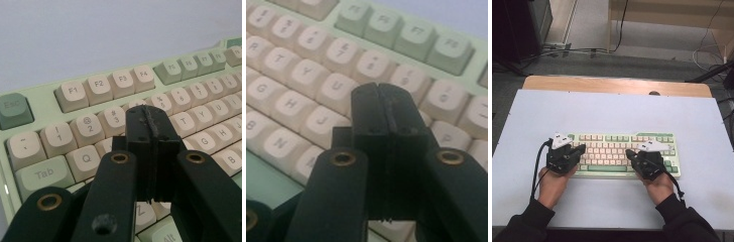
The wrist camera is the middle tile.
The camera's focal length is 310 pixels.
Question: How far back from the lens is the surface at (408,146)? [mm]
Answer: 72 mm.

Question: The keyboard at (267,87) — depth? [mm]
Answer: 155 mm.

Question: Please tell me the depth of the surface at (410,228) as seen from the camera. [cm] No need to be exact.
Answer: 12 cm.

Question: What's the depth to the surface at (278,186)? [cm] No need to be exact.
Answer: 13 cm.

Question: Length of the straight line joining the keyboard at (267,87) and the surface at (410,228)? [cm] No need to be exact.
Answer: 10 cm.

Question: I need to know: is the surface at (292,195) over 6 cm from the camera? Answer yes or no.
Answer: Yes.

